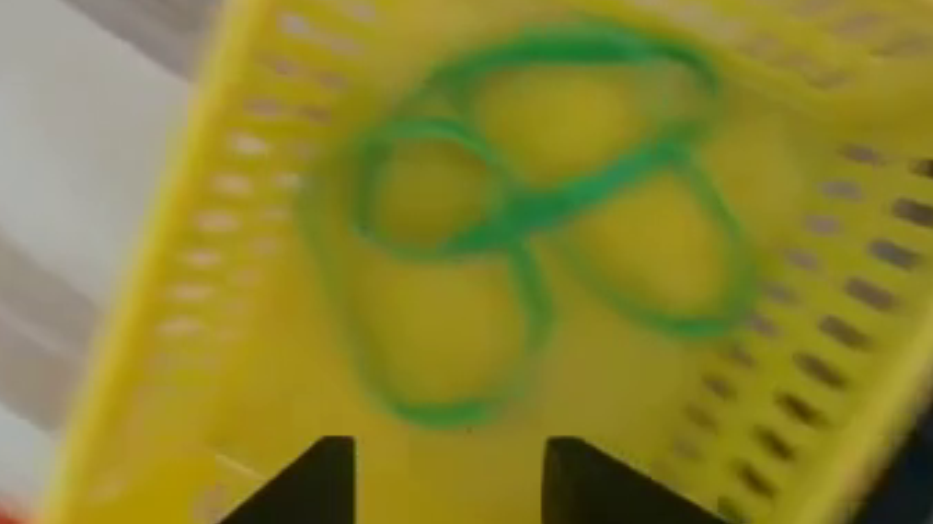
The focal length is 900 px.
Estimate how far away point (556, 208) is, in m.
0.18
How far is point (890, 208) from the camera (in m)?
0.15
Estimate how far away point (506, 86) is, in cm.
18.2
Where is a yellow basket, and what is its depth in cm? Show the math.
Location: (926, 97)
Edge pixels: (177, 162), (874, 471)
Apparent size = sqrt((874 - 177)^2 + (471 - 162)^2) = 762 px
Actual size: about 11.5 cm
Distance from the camera = focal length * actual size / apparent size = 900 * 11.5 / 762 = 13.6 cm
